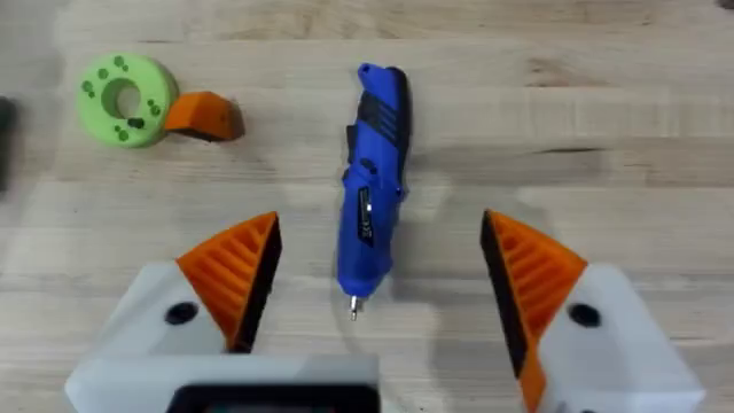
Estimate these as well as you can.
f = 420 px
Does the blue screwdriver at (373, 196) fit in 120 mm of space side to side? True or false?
true

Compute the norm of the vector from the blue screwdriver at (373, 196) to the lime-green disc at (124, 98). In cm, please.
26.3 cm

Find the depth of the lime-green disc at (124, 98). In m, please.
0.405 m

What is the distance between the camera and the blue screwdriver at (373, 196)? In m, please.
0.355 m

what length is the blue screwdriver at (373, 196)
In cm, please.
20.3 cm

